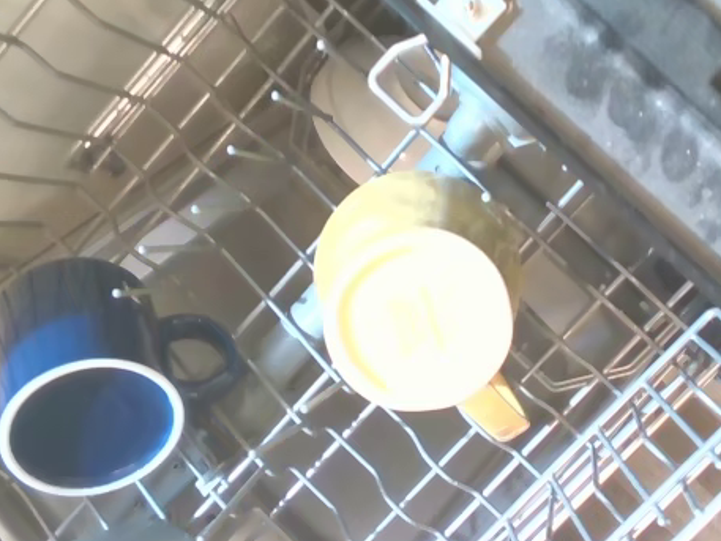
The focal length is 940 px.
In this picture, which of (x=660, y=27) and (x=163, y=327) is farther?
(x=163, y=327)

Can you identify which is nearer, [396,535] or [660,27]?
[660,27]

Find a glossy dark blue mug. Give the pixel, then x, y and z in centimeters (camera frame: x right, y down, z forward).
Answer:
[81,398], at (-13.8, 6.4, 48.2)

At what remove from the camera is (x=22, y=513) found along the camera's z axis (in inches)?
24.53

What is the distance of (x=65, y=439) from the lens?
487 mm

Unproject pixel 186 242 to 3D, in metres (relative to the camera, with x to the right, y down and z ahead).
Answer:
(-0.104, -0.017, 0.581)

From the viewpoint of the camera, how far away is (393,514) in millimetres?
550

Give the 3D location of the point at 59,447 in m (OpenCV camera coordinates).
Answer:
(-0.150, 0.089, 0.485)

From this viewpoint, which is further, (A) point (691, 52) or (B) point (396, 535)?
(B) point (396, 535)

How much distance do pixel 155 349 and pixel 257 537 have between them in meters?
0.150

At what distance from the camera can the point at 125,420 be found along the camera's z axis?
494mm

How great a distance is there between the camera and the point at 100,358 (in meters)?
0.449

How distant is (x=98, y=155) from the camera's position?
594 mm

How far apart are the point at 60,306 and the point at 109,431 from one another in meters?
0.069

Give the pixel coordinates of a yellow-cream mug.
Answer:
(414, 313)

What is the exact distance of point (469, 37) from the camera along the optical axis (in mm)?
294

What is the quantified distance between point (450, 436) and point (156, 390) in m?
0.175

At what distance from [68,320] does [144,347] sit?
37mm

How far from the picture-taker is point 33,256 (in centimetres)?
61.6
